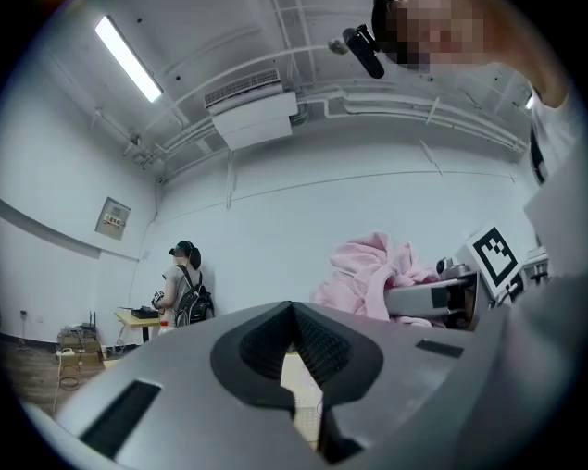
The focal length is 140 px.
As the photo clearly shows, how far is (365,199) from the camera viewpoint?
1.286 m

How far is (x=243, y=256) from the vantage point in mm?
1349

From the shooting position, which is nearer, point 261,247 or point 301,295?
point 301,295

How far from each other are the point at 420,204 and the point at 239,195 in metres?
2.049

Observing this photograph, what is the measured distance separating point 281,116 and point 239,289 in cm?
194.2

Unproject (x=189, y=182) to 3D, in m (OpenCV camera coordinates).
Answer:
(-1.810, -0.905, 2.010)

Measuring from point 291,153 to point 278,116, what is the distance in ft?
1.630

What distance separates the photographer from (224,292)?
1268mm

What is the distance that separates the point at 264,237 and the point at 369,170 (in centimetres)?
136.2

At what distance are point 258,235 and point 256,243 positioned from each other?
8.9 centimetres

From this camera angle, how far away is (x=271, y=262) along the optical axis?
4.175 ft

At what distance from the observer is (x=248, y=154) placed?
74.58 inches

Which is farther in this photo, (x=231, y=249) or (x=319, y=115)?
(x=319, y=115)

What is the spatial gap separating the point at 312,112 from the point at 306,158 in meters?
0.964

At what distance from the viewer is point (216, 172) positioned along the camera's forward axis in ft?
6.255

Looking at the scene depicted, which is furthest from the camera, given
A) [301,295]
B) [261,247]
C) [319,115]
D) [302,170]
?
[319,115]

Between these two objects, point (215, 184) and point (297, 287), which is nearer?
point (297, 287)

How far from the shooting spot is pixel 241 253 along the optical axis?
1.363 m

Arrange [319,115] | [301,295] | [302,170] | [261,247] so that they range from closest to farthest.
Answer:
[301,295]
[261,247]
[302,170]
[319,115]

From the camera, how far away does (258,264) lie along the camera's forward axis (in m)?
1.291

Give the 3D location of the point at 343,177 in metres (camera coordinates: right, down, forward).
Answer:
(0.536, -0.633, 1.419)

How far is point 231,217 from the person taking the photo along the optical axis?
60.48 inches

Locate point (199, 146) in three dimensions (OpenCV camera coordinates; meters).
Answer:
(-1.546, -1.449, 1.808)
